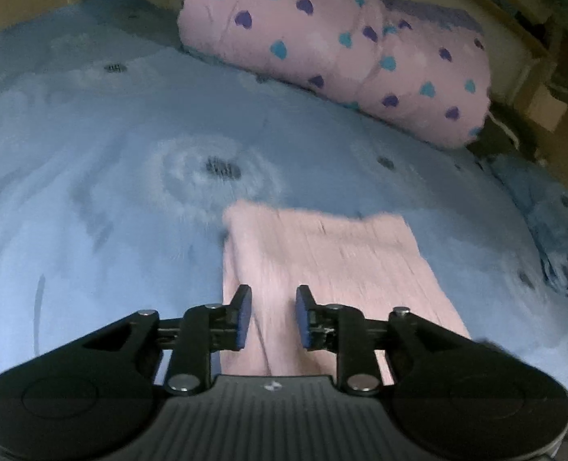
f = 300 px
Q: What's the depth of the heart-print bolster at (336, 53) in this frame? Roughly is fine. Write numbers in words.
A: Sixty centimetres.
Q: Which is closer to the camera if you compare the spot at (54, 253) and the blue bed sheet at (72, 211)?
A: The spot at (54, 253).
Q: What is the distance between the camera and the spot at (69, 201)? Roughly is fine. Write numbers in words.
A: Twenty-five centimetres.
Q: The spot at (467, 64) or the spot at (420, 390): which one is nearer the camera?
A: The spot at (420, 390).
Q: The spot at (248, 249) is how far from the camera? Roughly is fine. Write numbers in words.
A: Twenty-one centimetres.
